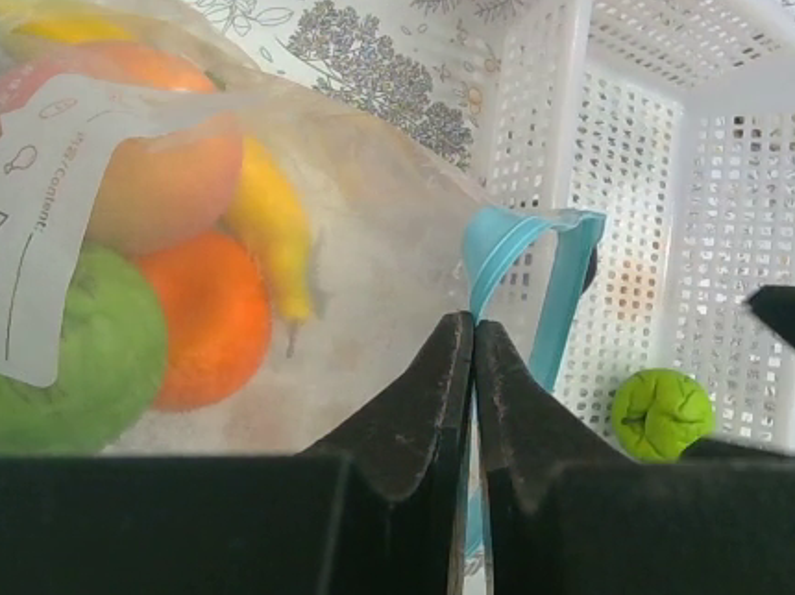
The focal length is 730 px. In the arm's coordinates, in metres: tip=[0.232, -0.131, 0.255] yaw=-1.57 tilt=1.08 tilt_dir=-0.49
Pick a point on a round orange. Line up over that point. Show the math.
Round orange: at (232, 335)
Going straight down, the gripper lands at: (132, 292)
Gap right in the picture ≈ 0.018 m
Gap up in the picture ≈ -0.015 m
Picture right, in the arm's axes = (cos(yaw), sin(yaw)) = (cos(-1.57), sin(-1.57)) = (0.001, -1.000)
Picture up, in the arm's axes = (-sin(yaw), cos(yaw)) = (1.000, 0.001)
Move = gap right × picture right + gap up × picture up = 0.018 × (0.001, -1.000) + (-0.015) × (1.000, 0.001) = (-0.015, -0.018) m
Goal = tip + move = (0.232, -0.131) + (-0.015, -0.018) = (0.217, -0.149) m
Distance to move = √((-0.015)² + (-0.018)²) = 0.023 m
Lined up before the move (within 0.02 m)? 0.023 ≥ 0.02, so no
